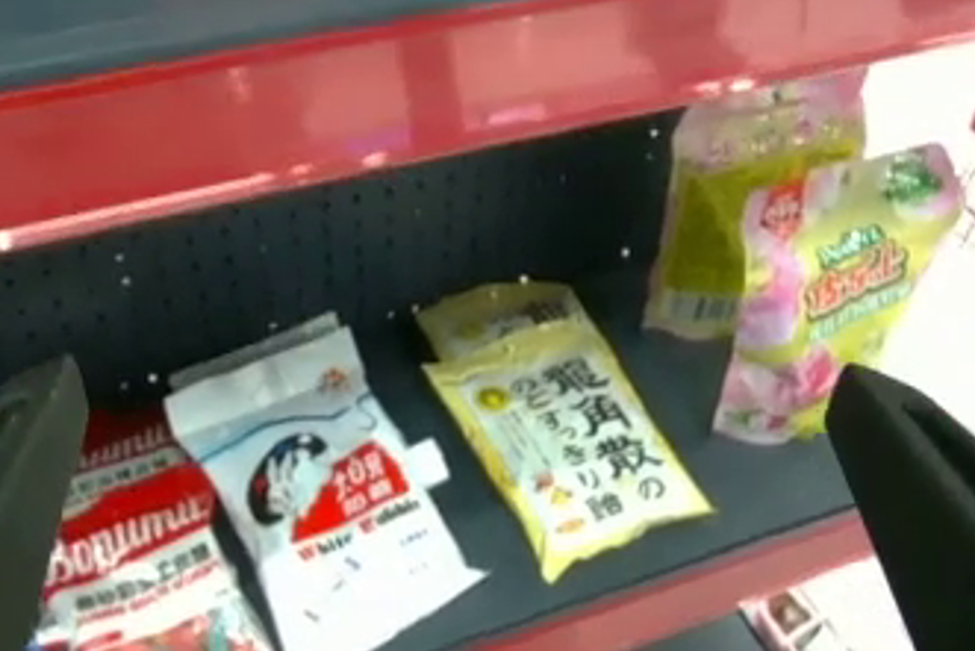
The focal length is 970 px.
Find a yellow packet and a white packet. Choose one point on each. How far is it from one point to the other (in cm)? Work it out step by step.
Yellow packet: at (584, 466), depth ~ 66.5 cm
White packet: at (284, 425), depth ~ 65.8 cm
Offset in the image plane ~ 20.8 cm
Depth offset = 66.5 - 65.8 = 0.7 cm
Distance = sqrt(offset in the image plane**2 + depth offset**2) = sqrt(20.8**2 + 0.7**2) = 20.8 cm
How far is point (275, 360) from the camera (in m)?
0.68
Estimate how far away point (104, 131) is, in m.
0.26
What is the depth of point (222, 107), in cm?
26.7
